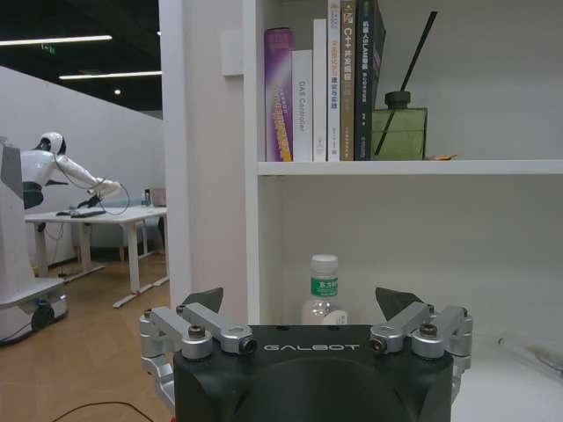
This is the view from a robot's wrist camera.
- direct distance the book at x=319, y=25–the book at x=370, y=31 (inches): 2.9
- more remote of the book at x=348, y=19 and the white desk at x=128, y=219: white desk
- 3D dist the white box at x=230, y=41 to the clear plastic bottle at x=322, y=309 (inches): 22.1
